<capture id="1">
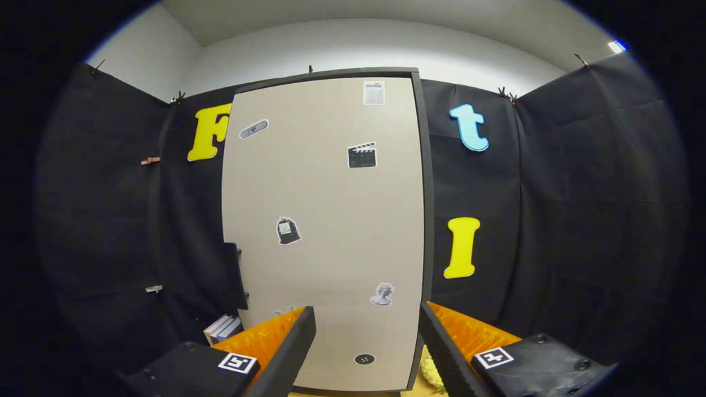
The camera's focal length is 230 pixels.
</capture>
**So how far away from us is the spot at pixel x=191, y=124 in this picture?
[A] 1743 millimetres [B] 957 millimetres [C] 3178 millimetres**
B

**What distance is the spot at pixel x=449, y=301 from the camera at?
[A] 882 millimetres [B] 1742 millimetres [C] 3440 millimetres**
A

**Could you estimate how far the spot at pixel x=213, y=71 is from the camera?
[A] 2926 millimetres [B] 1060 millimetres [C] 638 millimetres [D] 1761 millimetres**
B

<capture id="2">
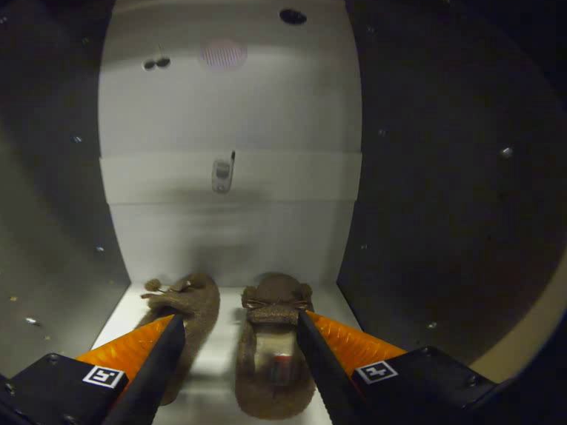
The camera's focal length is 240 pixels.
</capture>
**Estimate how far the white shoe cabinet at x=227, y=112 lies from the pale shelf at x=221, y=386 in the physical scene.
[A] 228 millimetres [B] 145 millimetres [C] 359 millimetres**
C

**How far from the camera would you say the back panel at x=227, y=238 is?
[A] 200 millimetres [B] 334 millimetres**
B

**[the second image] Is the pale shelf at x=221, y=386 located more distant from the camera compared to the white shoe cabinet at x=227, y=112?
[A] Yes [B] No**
B

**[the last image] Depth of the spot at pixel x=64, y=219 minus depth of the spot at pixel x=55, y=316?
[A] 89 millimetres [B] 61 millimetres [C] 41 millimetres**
C

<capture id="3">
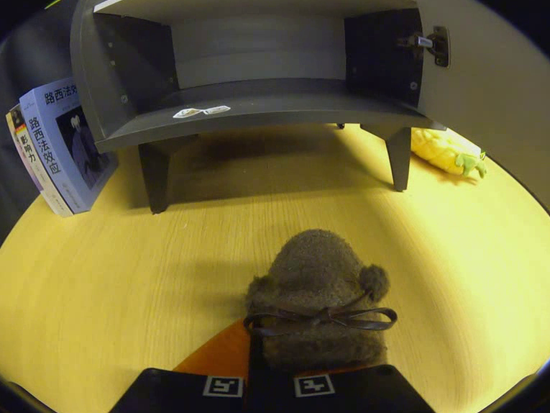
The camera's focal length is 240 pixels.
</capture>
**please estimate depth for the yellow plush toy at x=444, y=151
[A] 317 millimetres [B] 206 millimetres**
A

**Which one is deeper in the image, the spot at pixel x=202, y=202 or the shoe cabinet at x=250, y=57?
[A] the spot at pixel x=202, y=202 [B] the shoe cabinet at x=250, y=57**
B

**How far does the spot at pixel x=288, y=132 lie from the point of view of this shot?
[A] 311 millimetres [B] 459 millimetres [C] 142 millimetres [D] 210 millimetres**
B

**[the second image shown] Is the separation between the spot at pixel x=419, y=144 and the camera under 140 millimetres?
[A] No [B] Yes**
A

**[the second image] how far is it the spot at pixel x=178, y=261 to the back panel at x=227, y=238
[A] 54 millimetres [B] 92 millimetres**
B

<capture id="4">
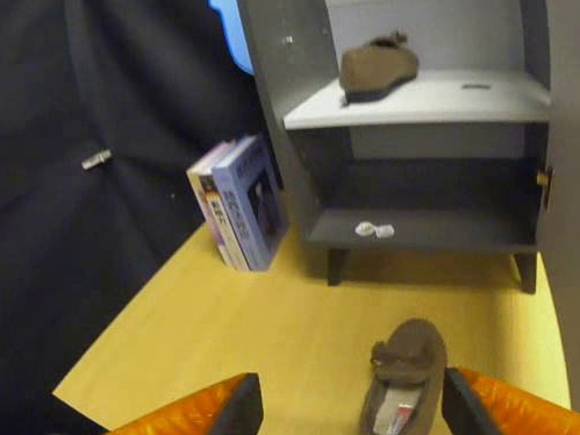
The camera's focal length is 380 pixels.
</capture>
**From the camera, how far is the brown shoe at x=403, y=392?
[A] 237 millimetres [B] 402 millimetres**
B

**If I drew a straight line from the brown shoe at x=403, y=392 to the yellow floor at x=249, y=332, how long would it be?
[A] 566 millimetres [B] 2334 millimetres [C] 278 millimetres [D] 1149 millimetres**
C

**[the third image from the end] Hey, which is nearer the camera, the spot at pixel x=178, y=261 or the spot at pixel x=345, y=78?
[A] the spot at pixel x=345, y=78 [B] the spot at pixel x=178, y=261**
A

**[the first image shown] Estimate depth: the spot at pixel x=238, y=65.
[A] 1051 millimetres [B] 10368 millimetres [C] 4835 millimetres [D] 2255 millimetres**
A

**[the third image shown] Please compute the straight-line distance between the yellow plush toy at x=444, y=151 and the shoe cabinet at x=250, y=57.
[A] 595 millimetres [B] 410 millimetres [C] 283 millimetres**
B

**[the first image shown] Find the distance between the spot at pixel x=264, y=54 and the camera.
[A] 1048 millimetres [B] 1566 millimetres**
A

